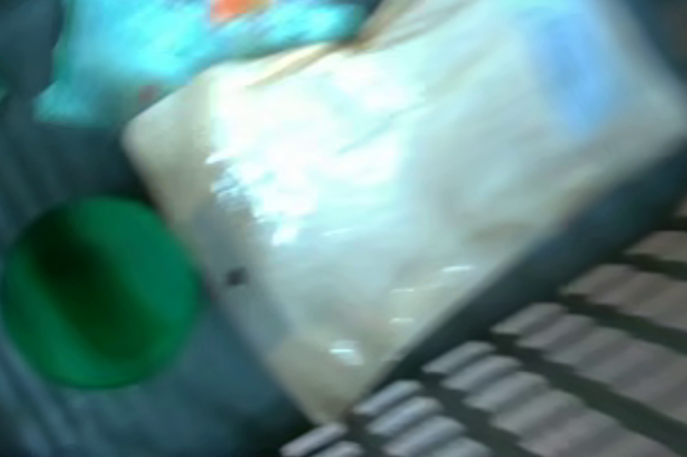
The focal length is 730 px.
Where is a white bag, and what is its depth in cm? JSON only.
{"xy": [363, 169], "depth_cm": 29.1}
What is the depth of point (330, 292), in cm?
30.5
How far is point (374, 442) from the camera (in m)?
0.294
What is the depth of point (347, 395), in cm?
32.4
